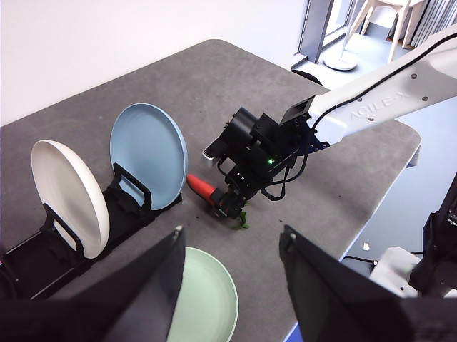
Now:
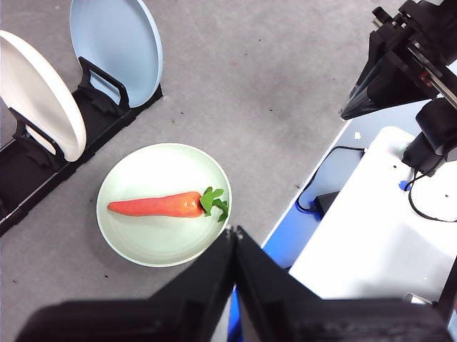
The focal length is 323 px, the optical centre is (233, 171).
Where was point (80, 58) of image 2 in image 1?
[114, 164]
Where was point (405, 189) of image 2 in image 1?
hidden
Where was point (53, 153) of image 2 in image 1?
[74, 248]
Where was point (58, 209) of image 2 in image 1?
hidden
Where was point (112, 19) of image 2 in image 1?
[148, 135]
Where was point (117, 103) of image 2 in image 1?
[140, 205]
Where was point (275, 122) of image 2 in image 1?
hidden
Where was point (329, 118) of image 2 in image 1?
[336, 233]
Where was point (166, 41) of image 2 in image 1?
[190, 152]
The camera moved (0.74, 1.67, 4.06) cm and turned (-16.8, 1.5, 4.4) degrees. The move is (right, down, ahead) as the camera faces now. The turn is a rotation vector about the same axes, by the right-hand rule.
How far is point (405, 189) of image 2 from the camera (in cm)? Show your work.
Match in image 1: hidden, so can't triangulate
Depth by eye ~ 54.0 cm
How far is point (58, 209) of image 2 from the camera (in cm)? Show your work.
Match in image 1: hidden, so can't triangulate
Depth by eye ~ 50.1 cm
